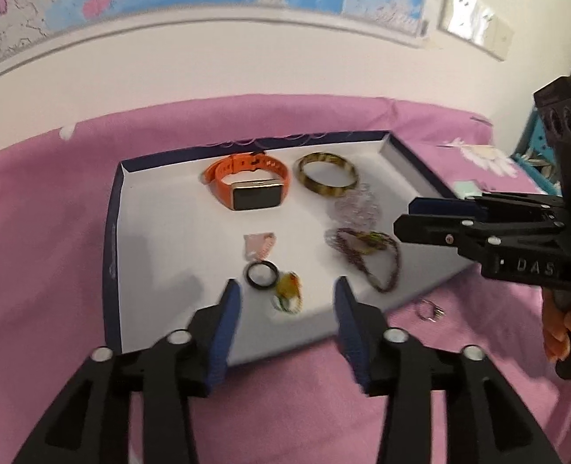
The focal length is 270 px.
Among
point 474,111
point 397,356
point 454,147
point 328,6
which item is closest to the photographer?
point 397,356

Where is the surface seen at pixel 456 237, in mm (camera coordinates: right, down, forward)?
(95, 4, 129)

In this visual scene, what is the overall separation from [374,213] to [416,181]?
0.090 m

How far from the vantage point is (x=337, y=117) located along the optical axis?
332mm

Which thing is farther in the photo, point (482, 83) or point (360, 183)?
point (482, 83)

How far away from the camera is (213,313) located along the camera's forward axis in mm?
94

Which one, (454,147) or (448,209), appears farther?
(454,147)

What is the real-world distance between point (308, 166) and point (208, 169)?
0.104 m

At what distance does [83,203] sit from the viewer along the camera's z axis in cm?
20.8

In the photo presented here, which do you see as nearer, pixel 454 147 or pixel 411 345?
pixel 411 345

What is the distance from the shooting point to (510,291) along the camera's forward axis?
7.67 inches

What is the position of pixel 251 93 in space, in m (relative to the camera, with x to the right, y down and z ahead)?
(-0.041, -0.165, 0.295)

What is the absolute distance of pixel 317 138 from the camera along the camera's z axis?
0.269m

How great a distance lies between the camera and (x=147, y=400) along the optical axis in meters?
0.052

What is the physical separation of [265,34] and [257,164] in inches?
6.10

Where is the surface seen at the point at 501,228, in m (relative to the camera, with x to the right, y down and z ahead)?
(0.111, 0.000, 0.107)

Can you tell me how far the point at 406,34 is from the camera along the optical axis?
284 mm

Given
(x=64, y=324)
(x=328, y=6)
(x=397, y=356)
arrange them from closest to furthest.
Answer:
(x=397, y=356) < (x=64, y=324) < (x=328, y=6)

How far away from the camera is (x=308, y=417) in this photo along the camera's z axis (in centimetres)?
12.7

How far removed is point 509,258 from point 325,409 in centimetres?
12.5

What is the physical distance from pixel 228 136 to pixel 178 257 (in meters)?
0.172

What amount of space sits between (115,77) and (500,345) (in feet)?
1.480

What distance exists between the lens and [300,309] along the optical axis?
17.2 cm
